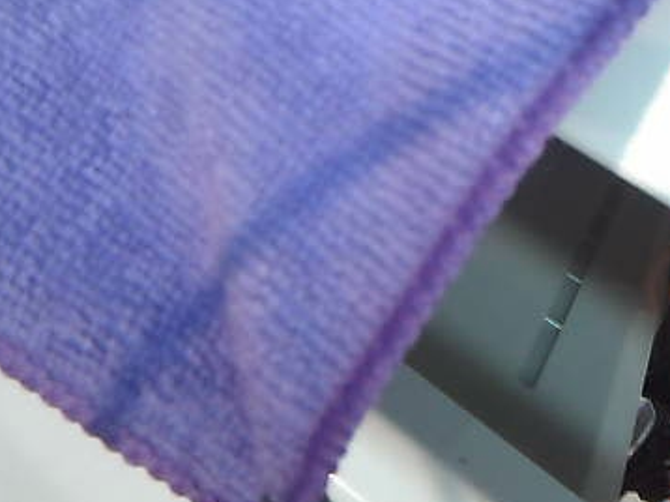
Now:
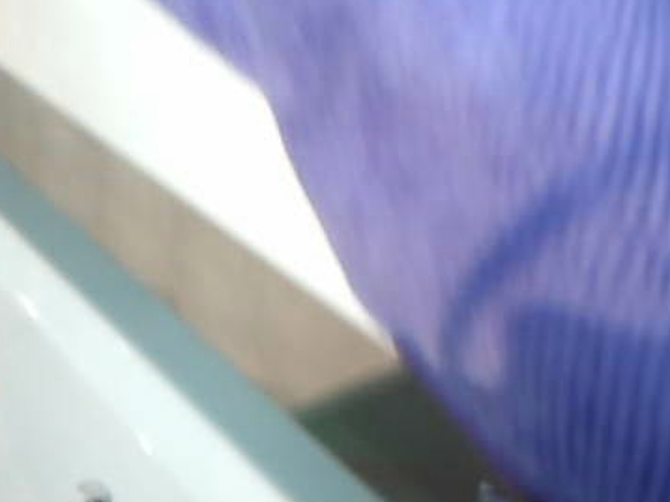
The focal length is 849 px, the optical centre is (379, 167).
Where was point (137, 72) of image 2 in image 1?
out of view
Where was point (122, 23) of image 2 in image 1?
out of view
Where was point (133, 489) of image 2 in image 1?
out of view
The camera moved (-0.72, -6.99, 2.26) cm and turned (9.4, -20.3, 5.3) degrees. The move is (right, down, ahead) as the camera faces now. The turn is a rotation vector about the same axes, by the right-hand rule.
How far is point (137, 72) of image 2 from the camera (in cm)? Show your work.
Same point in image 1: out of view, so can't triangulate
Depth by eye ≈ 20.5 cm
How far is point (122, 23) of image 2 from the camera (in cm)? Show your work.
Same point in image 1: out of view, so can't triangulate
Depth by eye ≈ 20.5 cm
